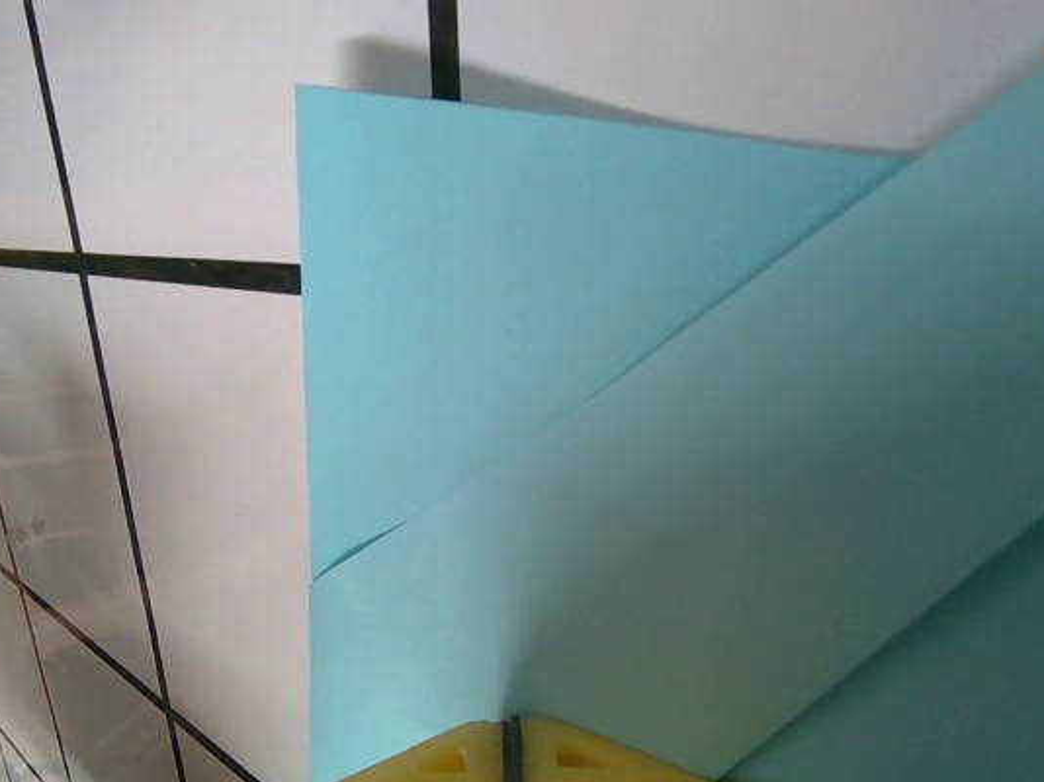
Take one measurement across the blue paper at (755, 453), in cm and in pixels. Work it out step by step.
Actual span ~ 2.9 cm
Endpoints: (676, 340), (886, 639)
Apparent span = sqrt((886 - 676)**2 + (639 - 340)**2) = 365 px
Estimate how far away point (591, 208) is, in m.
0.068
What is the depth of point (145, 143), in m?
0.117
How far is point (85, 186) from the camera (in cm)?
13.5
